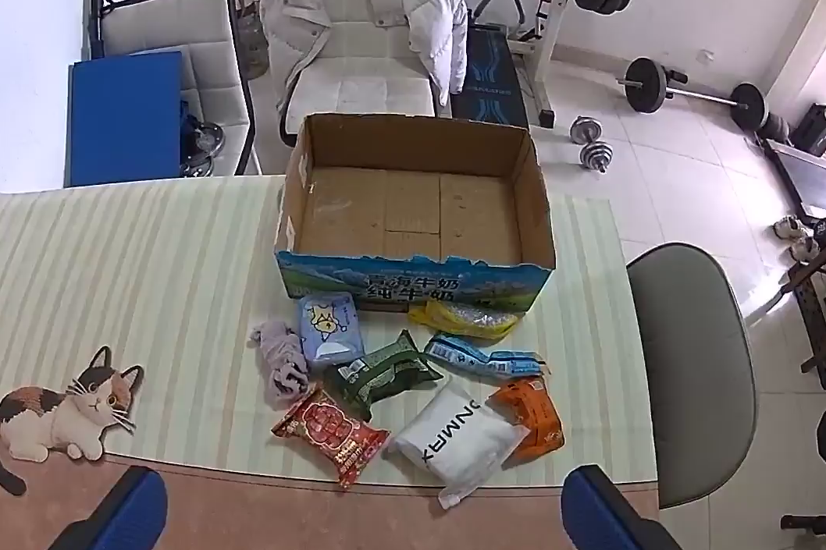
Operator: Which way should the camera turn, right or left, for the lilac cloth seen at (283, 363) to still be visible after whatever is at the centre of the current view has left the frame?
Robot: left
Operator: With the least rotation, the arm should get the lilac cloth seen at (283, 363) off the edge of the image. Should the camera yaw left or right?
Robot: right
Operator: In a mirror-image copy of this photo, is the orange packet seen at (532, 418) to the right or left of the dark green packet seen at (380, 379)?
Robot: left
